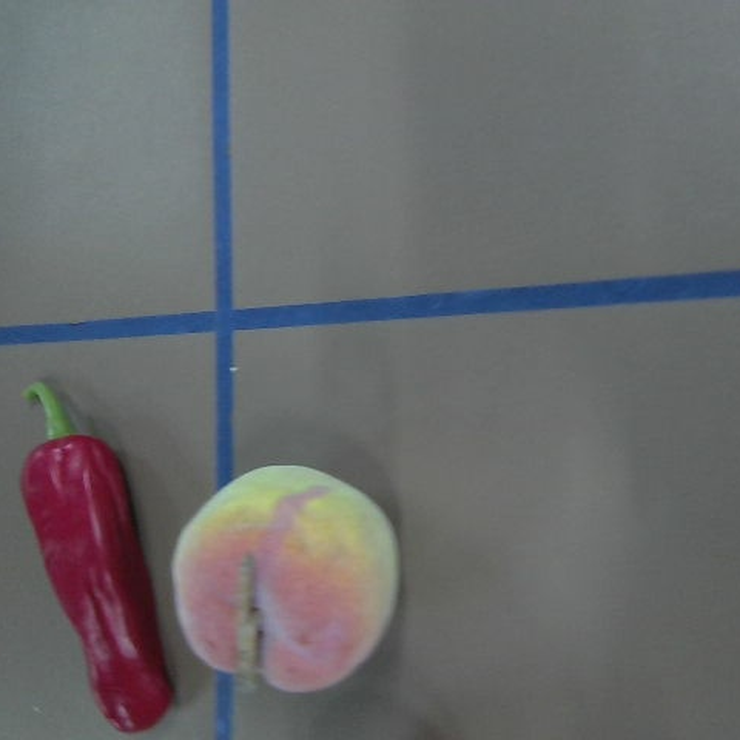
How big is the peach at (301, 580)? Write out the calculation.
True size ≈ 8.4 cm
Edge pixels: (177, 542), (392, 609)
Apparent size = √((392 − 177)² + (609 − 542)²) = 225 px
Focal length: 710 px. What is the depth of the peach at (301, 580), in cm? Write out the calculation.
Depth = focal length × true size / apparent size = 710 × 8.4 / 225 = 26.5 cm
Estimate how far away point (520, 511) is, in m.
0.285
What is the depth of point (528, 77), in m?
0.293
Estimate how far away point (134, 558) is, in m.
0.338
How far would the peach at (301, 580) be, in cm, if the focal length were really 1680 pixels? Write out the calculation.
Depth = focal length × true size / apparent size = 1680 × 8.4 / 225 = 62.7 cm
